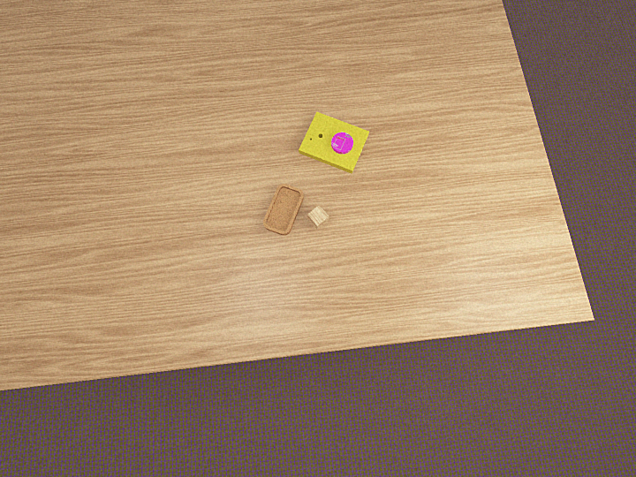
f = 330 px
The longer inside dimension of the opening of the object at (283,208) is 91mm.
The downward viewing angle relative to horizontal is 77 degrees.
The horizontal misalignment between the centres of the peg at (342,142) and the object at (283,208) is 191mm.
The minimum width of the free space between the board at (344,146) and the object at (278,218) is 81mm.
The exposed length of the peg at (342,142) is 9mm.
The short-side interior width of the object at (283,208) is 47mm.
